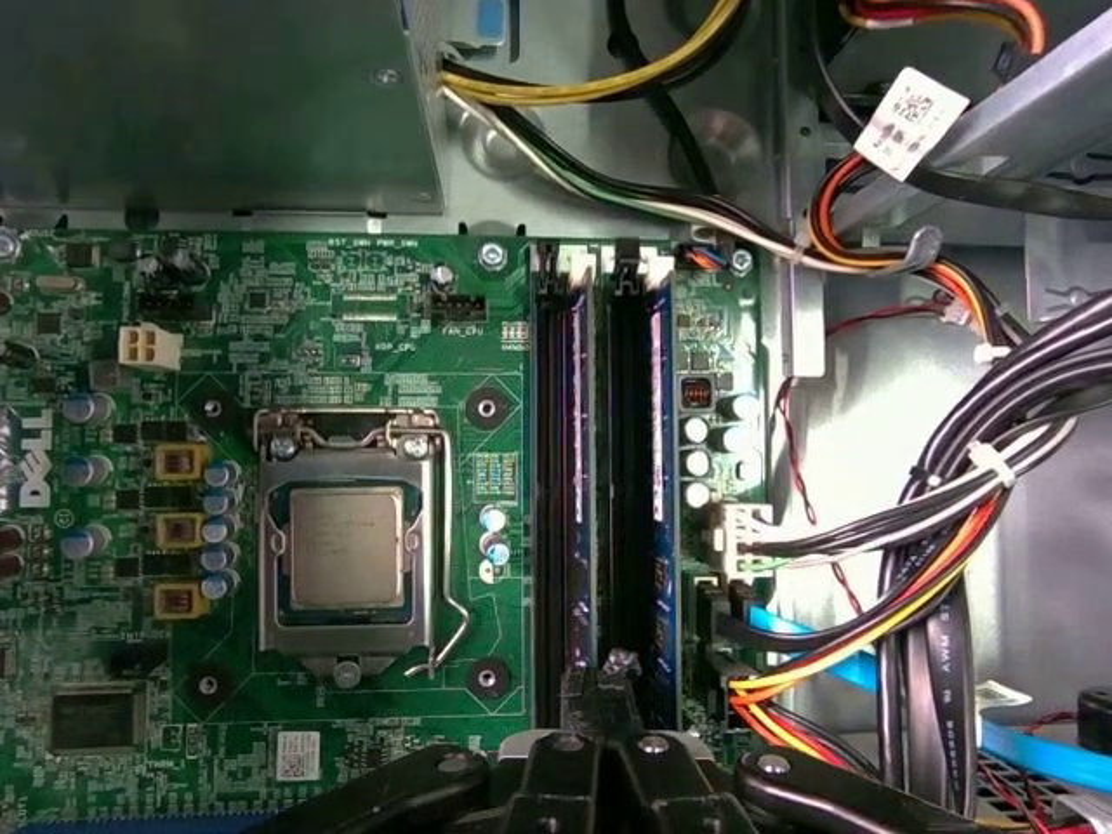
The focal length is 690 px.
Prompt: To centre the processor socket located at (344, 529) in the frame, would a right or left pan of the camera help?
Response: left

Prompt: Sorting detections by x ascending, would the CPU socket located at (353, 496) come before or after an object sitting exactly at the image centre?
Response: before

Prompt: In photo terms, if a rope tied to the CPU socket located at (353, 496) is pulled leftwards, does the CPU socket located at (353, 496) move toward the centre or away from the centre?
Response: away from the centre

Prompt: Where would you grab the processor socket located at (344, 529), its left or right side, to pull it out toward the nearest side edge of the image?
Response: left

